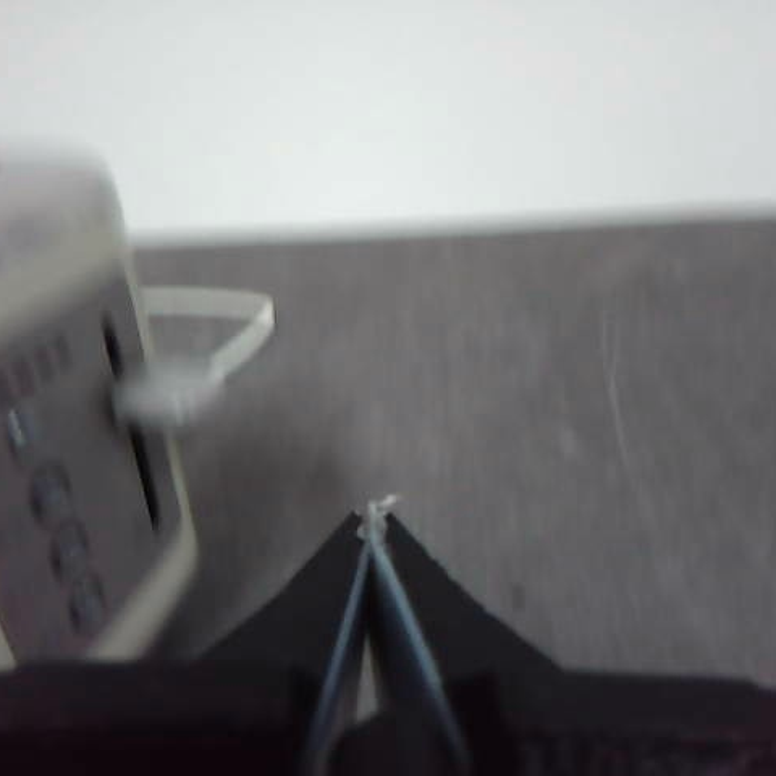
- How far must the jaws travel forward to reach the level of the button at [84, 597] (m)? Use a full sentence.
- The forward distance from the fingertips along the gripper's axis to the button at [84, 597] is 0.063 m.
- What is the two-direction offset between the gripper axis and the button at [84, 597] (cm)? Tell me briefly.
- You'd move 8.8 cm left and 6.4 cm down.
